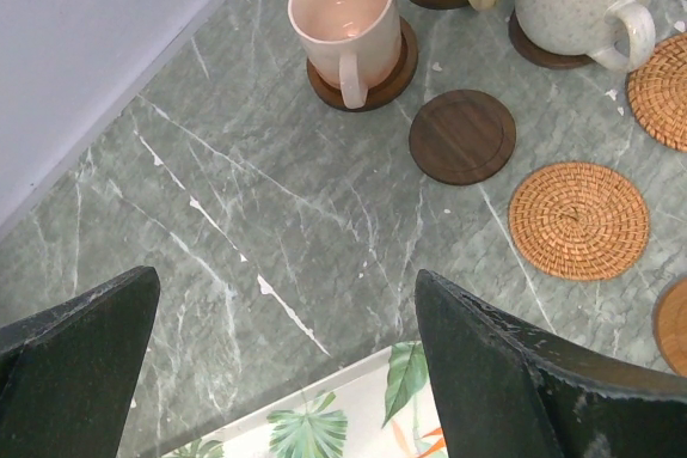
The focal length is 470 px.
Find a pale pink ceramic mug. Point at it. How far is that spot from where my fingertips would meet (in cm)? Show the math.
Where the fingertips would meet: pixel (307, 282), depth ≈ 14.9 cm
Pale pink ceramic mug: pixel (343, 10), depth ≈ 43.2 cm
Ahead = object depth - fingertip depth = 43.2 - 14.9 = 28.3 cm
Right of the fingertips ≈ 3.6 cm
Down from the fingertips ≈ -21.6 cm
Straight-line distance = √(ahead² + right² + down²) = √(28.3² + 3.6² + (-21.6)²) = 35.8 cm
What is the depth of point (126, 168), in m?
0.53
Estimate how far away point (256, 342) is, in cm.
43.1
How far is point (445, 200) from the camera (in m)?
0.41
